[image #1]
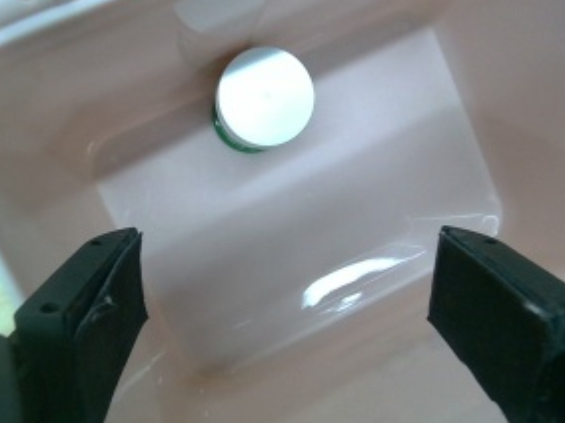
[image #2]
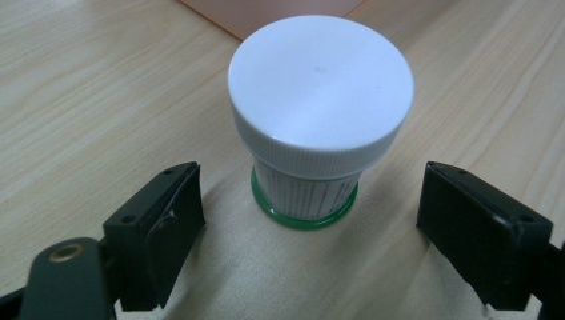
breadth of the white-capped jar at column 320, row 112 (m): 0.038
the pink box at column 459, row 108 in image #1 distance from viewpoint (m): 0.246
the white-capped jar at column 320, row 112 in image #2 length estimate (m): 0.065
